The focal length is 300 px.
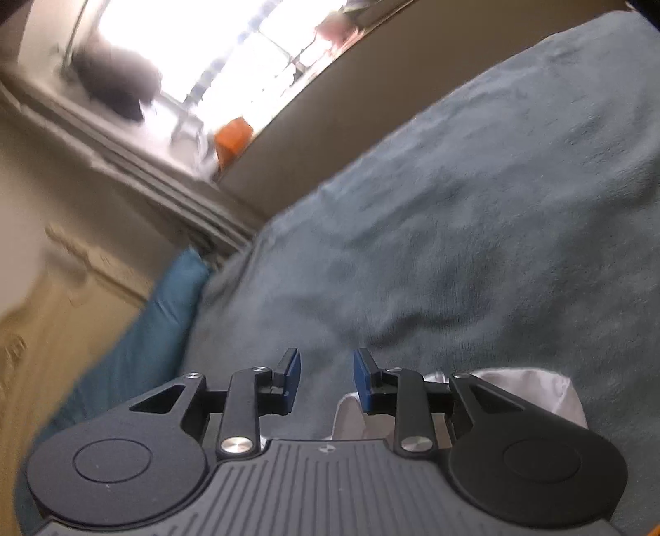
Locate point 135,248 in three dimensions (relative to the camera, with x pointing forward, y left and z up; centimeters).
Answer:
(131.6, 95.5, 17.9)

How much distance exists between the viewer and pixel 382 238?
391 millimetres

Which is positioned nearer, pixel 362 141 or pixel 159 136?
pixel 362 141

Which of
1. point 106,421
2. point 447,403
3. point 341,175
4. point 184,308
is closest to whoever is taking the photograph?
point 106,421

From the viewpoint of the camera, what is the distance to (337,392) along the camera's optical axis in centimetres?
30.9

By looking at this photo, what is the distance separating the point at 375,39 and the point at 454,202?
3.103 feet

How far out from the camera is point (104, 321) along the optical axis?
1.119 m

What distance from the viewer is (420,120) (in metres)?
0.472

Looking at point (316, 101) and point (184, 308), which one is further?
point (316, 101)

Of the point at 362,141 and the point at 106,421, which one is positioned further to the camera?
the point at 362,141

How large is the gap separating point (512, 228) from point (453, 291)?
0.274ft

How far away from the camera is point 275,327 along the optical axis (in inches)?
19.15

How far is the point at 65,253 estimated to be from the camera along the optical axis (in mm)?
1077

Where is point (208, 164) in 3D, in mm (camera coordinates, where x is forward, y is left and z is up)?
(1519, 651, 657)

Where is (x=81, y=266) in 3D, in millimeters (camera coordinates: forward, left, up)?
(1122, 1166, 82)

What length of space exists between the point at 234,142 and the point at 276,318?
47.28 inches

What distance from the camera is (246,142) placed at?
1.374 m

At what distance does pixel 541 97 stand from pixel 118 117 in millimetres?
1890

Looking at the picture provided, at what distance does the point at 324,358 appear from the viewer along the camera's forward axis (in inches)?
14.09

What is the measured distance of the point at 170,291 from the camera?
93.3 cm

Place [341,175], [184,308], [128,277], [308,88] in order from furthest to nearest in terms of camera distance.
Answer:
[128,277] → [308,88] → [184,308] → [341,175]

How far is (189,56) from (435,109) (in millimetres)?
1889

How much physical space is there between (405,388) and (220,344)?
618mm
